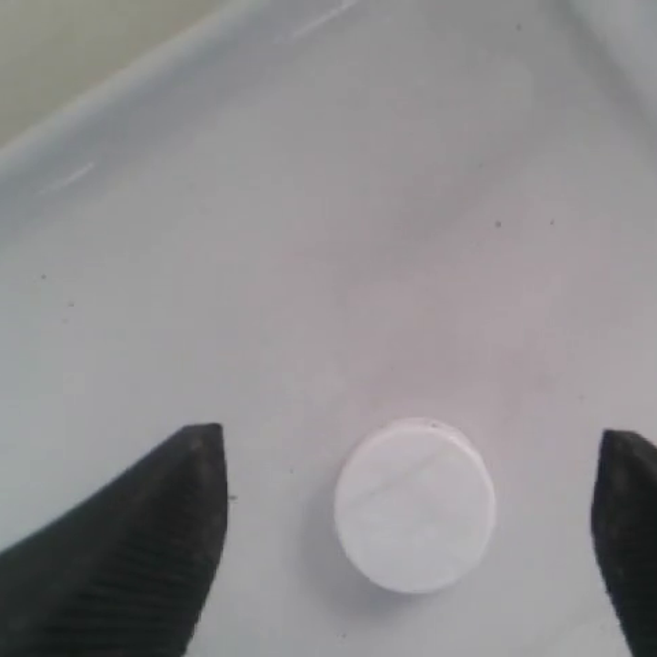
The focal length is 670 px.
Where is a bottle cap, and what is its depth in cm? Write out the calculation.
Location: (415, 504)
Edges: (376, 433), (452, 584)
Size in pixels = √((452 − 376)² + (584 − 433)²) = 169 px
Physical size ≈ 3.9 cm
Distance from the camera = focal length × physical size / size in pixels = 670 × 3.9 / 169 = 15.5 cm
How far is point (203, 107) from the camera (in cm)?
17.6
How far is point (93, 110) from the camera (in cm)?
17.4
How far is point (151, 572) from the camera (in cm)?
8.9
